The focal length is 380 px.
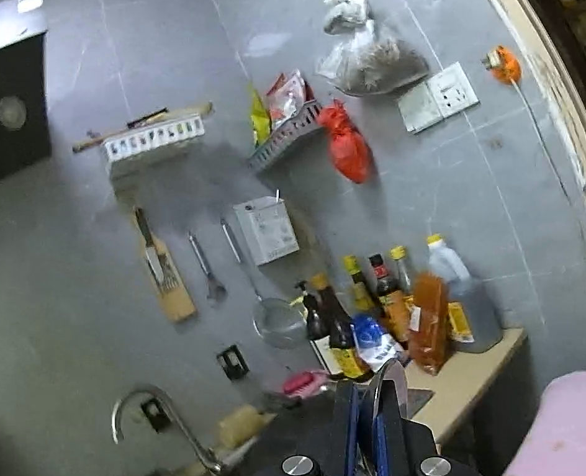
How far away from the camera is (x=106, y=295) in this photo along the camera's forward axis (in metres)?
0.817

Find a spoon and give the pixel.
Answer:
[400,384]

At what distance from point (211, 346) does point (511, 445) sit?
833mm

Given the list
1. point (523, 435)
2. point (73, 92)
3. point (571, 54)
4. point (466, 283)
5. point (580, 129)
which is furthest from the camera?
point (571, 54)

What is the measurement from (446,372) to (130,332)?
707 millimetres

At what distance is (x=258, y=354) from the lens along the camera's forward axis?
94.8 centimetres

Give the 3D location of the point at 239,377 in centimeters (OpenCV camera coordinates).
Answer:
(-13.9, 33.6, 89.4)

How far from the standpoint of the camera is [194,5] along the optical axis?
1.116 metres

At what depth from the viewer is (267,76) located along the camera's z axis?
1.060m

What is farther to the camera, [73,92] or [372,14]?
[73,92]

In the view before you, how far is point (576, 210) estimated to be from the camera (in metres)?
0.535

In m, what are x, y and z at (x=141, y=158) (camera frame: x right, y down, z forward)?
(-0.365, -0.196, 0.855)

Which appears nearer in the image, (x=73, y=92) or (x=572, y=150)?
(x=572, y=150)

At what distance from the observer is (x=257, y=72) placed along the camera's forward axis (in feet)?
3.571

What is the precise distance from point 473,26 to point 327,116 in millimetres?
393

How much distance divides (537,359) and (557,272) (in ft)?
0.713

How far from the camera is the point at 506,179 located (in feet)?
2.058

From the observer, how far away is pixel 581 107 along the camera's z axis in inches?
19.74
